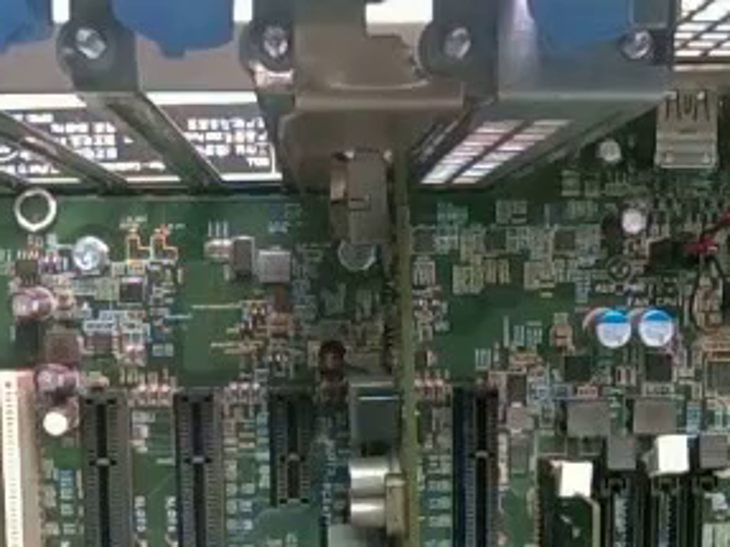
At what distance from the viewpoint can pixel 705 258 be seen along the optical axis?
21.3 centimetres

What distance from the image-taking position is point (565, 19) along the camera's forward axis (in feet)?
0.354

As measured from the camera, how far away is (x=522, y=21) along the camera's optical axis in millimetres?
116

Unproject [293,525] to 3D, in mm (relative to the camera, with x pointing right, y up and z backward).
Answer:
(-16, -57, -221)

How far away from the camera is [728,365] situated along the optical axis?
0.226m

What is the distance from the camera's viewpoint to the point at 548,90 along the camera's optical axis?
11.7 centimetres

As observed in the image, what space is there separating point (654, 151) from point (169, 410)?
118 mm

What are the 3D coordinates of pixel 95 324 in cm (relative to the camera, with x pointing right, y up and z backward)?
(-5.9, -1.1, -22.1)

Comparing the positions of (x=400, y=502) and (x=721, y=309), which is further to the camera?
(x=721, y=309)

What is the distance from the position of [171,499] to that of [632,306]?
112 mm

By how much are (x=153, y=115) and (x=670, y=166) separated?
119 millimetres

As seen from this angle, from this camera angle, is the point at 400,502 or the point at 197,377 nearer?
the point at 400,502

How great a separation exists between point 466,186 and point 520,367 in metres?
0.042

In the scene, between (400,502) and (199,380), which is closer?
(400,502)

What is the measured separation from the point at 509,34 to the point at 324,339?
0.117 m

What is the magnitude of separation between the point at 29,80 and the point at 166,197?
10.3 centimetres

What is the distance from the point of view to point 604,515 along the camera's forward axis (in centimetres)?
21.9

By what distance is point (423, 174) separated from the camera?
0.629ft

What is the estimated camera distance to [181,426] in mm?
220

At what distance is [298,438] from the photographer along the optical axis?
220mm

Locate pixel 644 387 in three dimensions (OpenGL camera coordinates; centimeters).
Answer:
(6.3, -2.6, -22.5)
